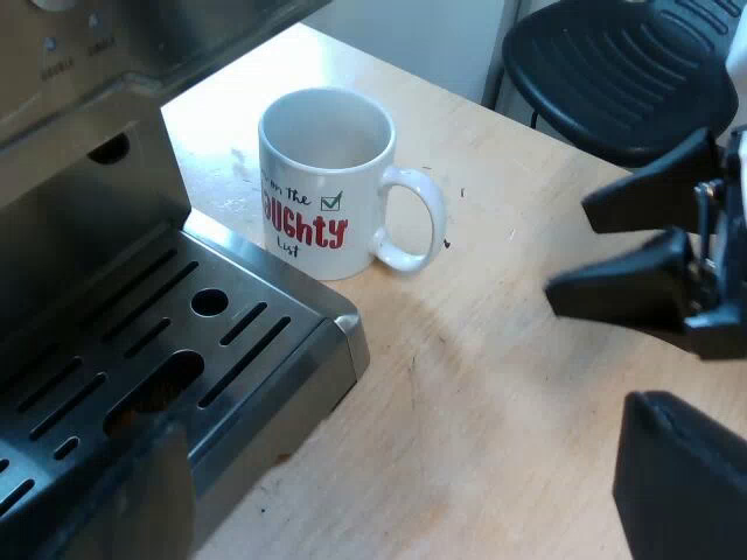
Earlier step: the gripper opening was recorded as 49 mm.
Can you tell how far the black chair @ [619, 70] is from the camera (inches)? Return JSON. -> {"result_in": 40.8}
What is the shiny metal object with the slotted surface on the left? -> It is a coffee machine with a slotted drip tray.
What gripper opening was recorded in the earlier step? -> The recorded gripper opening was 49 mm.
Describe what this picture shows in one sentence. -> A printed white mug stands on a light wooden surface beside a metal coffee machine, with black gripper fingers at the right and a black seat in the background.
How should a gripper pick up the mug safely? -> Grip it gently by the handle and keep it upright, since it could break or spill.
